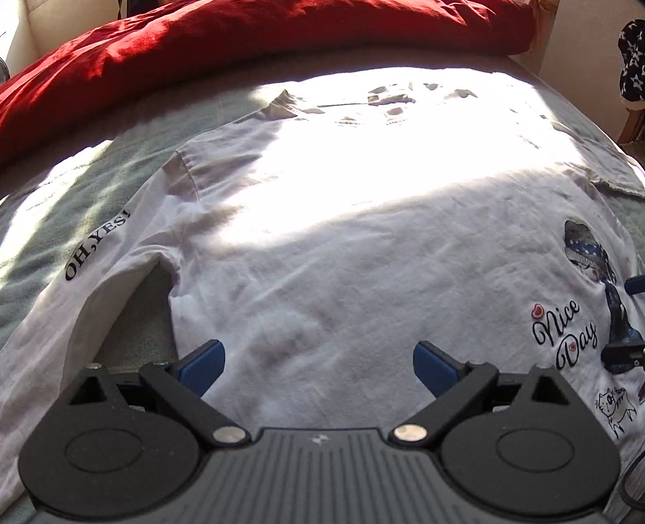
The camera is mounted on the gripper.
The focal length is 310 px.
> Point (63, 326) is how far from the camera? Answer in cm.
Around 18.0 centimeters.
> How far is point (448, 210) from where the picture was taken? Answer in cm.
Around 22.9 centimeters.
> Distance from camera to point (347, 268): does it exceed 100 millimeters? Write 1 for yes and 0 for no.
1
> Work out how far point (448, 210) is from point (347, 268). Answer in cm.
Around 9.9 centimeters.
